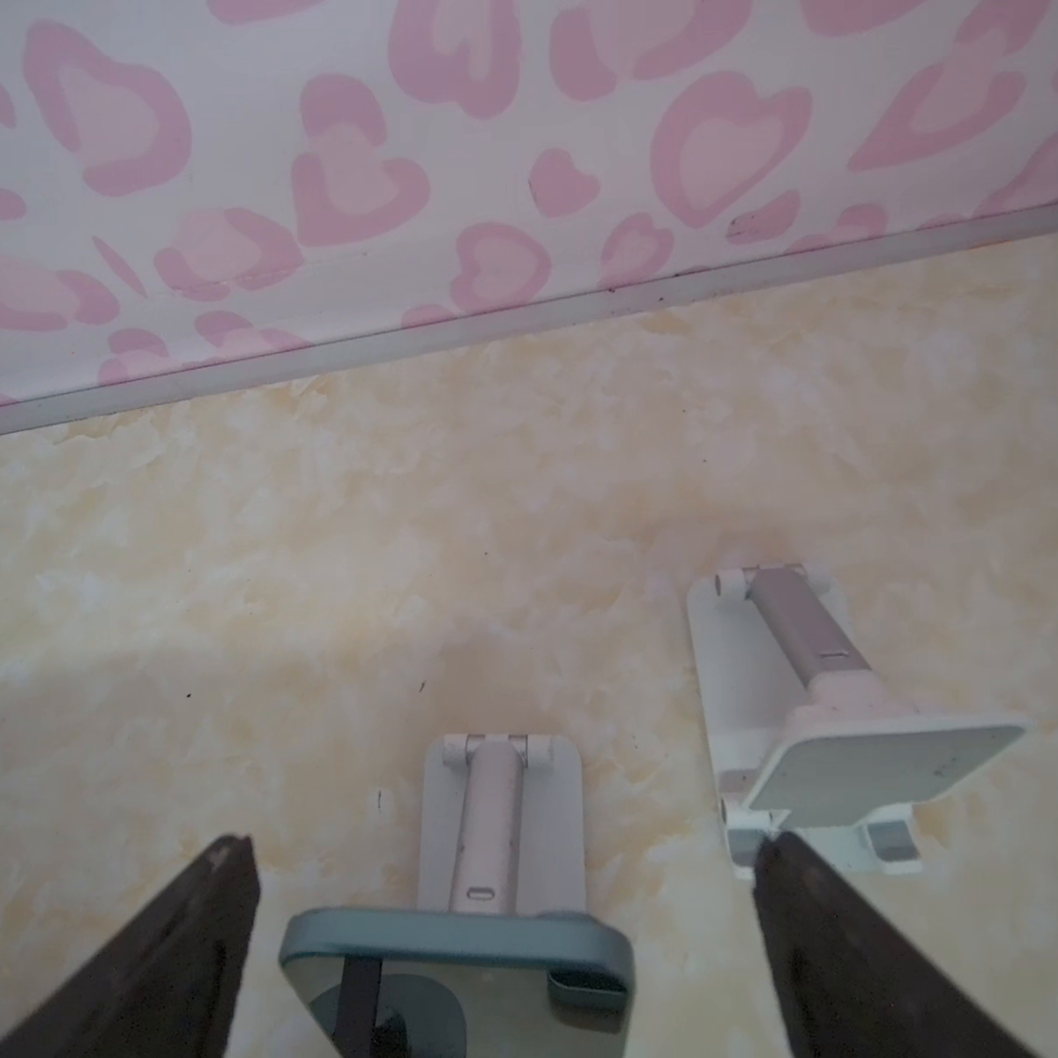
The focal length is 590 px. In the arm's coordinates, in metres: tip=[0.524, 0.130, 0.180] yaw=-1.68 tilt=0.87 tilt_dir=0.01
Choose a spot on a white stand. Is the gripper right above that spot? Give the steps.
White stand: at (502, 857)
Spot straight below the gripper: (549, 823)
Gap right in the image ≈ -0.014 m
Gap up in the image ≈ -0.008 m
Image right, in the arm's axes = (cos(yaw), sin(yaw)) = (cos(-1.68), sin(-1.68)) = (-0.109, -0.994)
Image up, in the arm's axes = (-sin(yaw), cos(yaw)) = (0.994, -0.109)
Move = gap right · image right + gap up · image up = -0.014 · (-0.109, -0.994) + (-0.008) · (0.994, -0.109) = (-0.006, 0.015) m
New position = tip + move = (0.524, 0.130) + (-0.006, 0.015) = (0.518, 0.145) m
Length of the move = √((-0.006)² + 0.015²) = 0.016 m
Lined up (within 0.02 m)? 0.016 < 0.02, so yes
